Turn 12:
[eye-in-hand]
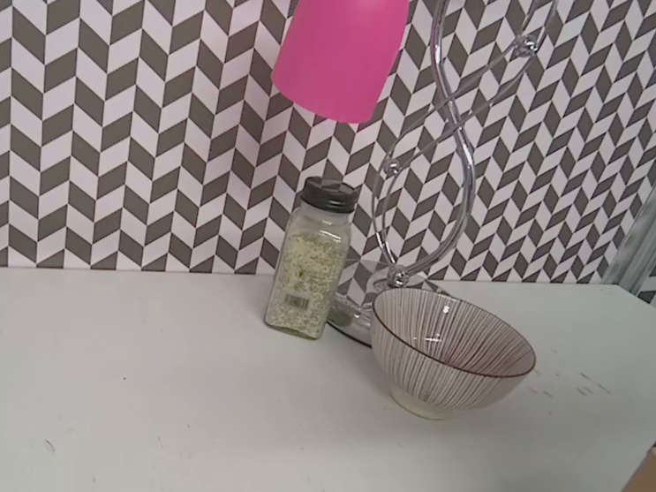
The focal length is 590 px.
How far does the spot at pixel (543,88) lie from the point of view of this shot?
74.0 cm
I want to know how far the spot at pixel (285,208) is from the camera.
62.8 cm
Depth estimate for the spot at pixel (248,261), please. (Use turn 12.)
62.7 cm
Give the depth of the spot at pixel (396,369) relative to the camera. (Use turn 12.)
42.7 cm
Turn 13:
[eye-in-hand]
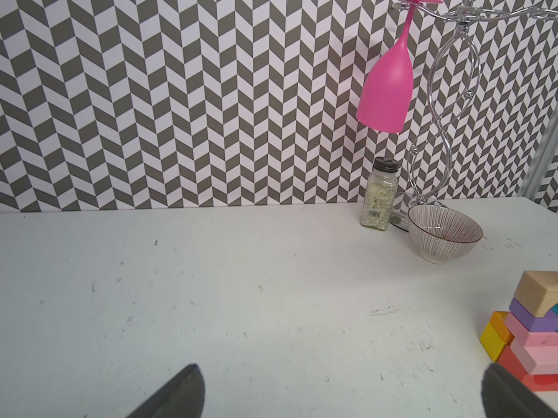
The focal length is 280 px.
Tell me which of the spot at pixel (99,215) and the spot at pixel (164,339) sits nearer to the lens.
The spot at pixel (164,339)
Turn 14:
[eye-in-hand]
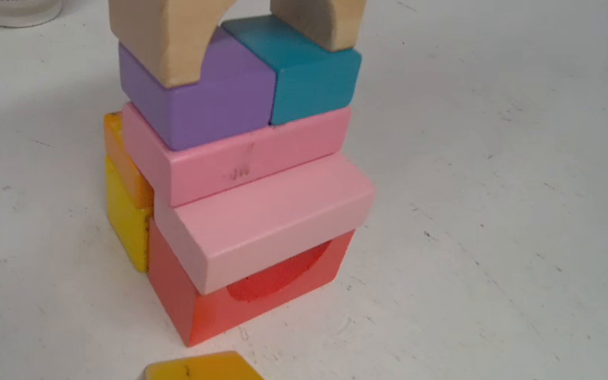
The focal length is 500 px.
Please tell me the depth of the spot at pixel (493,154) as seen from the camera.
27.1 cm
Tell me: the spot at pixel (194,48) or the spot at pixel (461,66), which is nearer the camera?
The spot at pixel (194,48)
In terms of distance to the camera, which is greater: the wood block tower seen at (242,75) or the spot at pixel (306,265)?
The spot at pixel (306,265)
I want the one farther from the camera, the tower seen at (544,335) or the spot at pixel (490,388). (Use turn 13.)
The tower seen at (544,335)
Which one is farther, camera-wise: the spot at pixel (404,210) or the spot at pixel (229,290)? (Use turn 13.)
The spot at pixel (404,210)
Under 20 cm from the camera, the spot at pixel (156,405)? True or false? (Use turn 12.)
False
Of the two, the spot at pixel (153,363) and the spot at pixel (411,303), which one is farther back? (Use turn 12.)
The spot at pixel (411,303)
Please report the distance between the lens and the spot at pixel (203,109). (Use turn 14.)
12.3 cm
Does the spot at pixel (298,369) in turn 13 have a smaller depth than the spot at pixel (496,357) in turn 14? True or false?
False
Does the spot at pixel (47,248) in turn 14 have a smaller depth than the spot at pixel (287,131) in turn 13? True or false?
True
